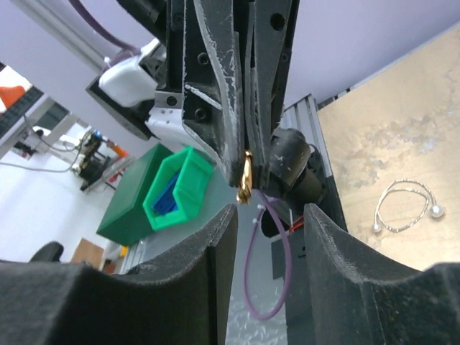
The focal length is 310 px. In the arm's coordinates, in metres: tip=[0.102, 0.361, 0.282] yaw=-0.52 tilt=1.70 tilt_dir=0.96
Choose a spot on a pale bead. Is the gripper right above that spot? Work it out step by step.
Pale bead: at (438, 210)
Spot straight below the gripper: (269, 209)
Offset right in the picture ≈ 0.061 m
Offset up in the picture ≈ 0.149 m
Picture right, in the arm's axes = (cos(yaw), sin(yaw)) = (cos(-0.52), sin(-0.52)) = (0.868, -0.497)
Picture up, in the arm's axes = (-sin(yaw), cos(yaw)) = (0.497, 0.868)
Move = offset right × picture right + offset up × picture up = 0.061 × (0.868, -0.497) + 0.149 × (0.497, 0.868) = (0.127, 0.099) m
New position = tip + move = (0.102, 0.361) + (0.127, 0.099) = (0.229, 0.460) m
Length of the move = √(0.127² + 0.099²) = 0.161 m
Lined up (within 0.02 m)? 0.161 ≥ 0.02, so no
